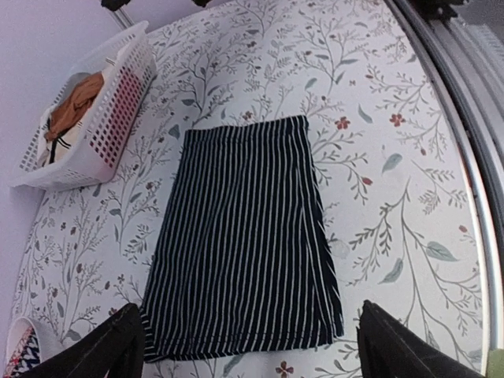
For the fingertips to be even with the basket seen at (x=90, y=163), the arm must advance 24.1 cm.
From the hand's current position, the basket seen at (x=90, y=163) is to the left.
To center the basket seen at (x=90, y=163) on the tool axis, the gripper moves 22.0 cm left and 2.5 cm down.
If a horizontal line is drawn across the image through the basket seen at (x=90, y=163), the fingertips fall below it.
